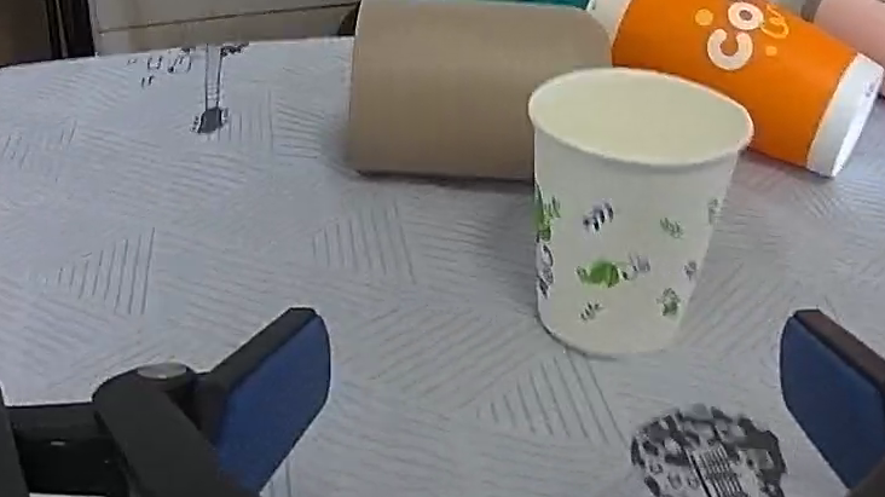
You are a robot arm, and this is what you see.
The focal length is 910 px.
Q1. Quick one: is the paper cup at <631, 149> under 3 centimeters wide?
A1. nope

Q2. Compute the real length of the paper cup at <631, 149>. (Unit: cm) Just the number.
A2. 9.7

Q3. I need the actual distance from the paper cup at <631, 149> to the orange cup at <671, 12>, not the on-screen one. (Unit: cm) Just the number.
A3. 15.2

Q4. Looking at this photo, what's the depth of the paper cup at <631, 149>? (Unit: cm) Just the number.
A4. 28.2

